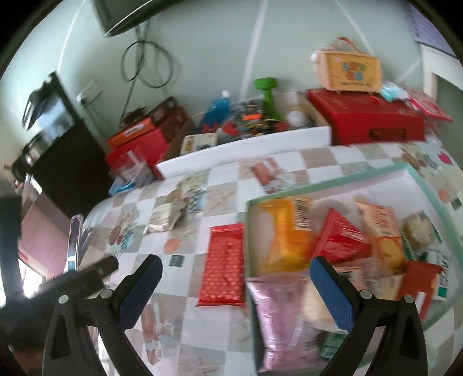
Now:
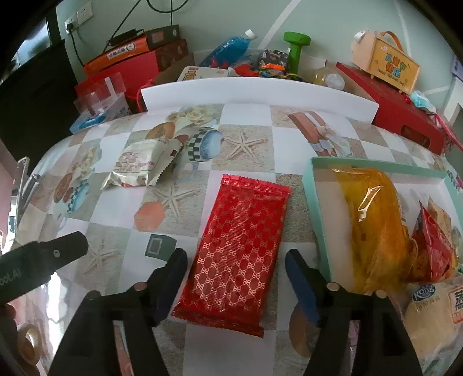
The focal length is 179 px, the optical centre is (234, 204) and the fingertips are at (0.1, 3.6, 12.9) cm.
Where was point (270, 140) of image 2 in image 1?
[236, 191]
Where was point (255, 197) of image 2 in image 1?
[225, 234]
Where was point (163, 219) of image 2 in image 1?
[178, 247]
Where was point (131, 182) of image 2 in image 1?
[159, 229]
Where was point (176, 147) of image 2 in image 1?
[183, 206]
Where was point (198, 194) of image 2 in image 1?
[195, 231]
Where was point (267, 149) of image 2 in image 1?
[233, 198]
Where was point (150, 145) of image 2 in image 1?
[168, 207]
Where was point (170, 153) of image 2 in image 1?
[179, 210]
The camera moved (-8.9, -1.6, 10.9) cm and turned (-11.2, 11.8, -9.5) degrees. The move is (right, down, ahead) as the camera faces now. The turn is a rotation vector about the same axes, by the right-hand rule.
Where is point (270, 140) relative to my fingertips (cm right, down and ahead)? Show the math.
Match in image 1: (236, 191)
Lens distortion: small
With the camera's turn undone = (236, 191) rotated by (11.2, -11.8, 9.5) degrees = (203, 152)
Disparity in x = 203 - 270 = -67 px
Pixels from centre = 203 - 234 = -31 px
Depth = (focal length * move right - pixels from centre * move ahead) / disparity = (179 * (-8.9) - (-31) * 10.9) / (-67) = (-1593.1 - (-337.9)) / (-67) = -1255.2 / (-67) = 18.7 cm
Right of the camera: about 4.1 cm
Down from the camera: about -7.1 cm
From the fingertips = (right, down, depth) - fingertips = (4.1, -7.1, 18.7) - (0.1, 3.6, 12.9) = (4.0, -10.7, 5.8) cm
Between the fingers? no
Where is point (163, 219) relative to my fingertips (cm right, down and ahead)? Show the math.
Match in image 1: (178, 247)
Lens distortion: too large to triangulate
Depth by eye: about 14.2 cm
Right of the camera: about -5.9 cm
Down from the camera: about 1.3 cm
From the fingertips = (right, down, depth) - fingertips = (-5.9, 1.3, 14.2) - (0.1, 3.6, 12.9) = (-6.0, -2.3, 1.3) cm
Between the fingers? no
